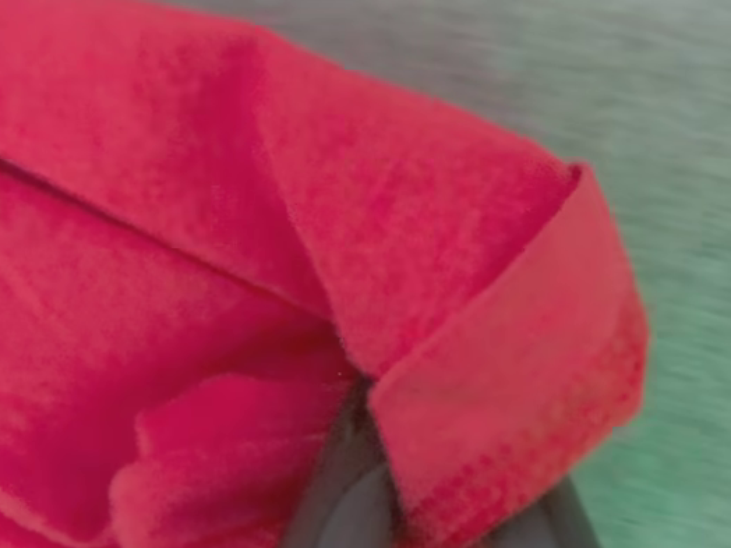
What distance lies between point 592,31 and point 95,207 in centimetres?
7.0

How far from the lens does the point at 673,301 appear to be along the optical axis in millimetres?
94

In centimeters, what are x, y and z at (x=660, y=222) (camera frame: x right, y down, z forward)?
(4.1, -0.7, 9.1)

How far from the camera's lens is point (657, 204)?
0.091 meters

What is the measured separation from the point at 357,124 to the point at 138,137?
1.12 inches

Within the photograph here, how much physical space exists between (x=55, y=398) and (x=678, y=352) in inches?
3.49

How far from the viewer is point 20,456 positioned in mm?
106

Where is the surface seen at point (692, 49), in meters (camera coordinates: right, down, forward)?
(0.043, -0.030, 0.085)

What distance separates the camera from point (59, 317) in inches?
3.87

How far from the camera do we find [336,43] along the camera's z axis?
92mm

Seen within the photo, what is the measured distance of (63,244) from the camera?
9.6cm

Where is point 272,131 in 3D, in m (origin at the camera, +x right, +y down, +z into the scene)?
(-0.011, -0.018, 0.085)

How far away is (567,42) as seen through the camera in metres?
0.087

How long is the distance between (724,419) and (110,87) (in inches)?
3.78

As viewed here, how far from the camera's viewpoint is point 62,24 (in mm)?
89

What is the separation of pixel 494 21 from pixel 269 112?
3.2 centimetres

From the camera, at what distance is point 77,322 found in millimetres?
98
